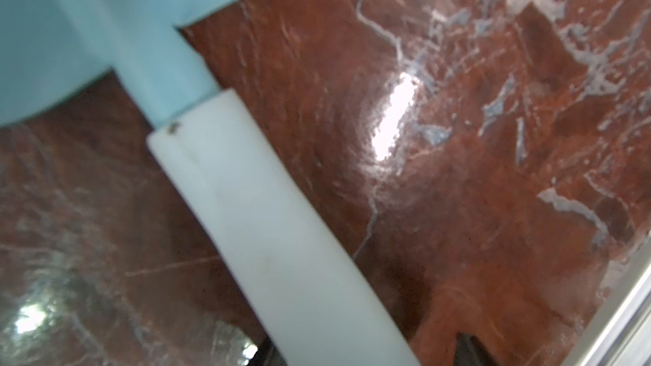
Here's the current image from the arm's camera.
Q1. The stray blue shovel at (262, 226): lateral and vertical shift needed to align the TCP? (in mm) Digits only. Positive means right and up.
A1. (-21, 48)

